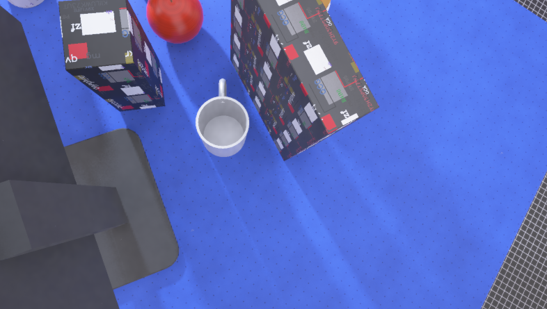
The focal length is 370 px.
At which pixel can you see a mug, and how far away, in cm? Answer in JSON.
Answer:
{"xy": [223, 123], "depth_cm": 58.3}

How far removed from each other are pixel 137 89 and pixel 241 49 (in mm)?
144

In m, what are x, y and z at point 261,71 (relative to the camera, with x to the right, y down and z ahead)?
(-0.014, -0.099, 0.443)

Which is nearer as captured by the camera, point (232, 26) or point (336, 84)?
point (336, 84)

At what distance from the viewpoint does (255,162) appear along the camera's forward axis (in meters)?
0.587

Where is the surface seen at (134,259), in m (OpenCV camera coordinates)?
(-0.201, 0.152, 0.541)

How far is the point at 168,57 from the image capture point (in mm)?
588

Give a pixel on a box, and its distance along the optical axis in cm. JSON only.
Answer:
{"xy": [295, 66], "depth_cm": 32.9}

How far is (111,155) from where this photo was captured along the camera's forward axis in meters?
0.553

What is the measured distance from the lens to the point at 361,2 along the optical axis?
0.637m

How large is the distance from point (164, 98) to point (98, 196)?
190mm

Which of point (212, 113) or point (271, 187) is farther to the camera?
point (271, 187)

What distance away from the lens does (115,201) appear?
524mm

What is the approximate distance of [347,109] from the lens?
1.085 ft

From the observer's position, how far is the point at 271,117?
519mm

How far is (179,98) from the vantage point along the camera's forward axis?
0.584m

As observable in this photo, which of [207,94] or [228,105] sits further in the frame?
[207,94]

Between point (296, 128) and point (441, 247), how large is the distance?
359mm

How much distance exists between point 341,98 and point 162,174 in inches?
13.35

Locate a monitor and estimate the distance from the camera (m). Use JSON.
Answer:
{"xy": [52, 207], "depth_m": 0.334}
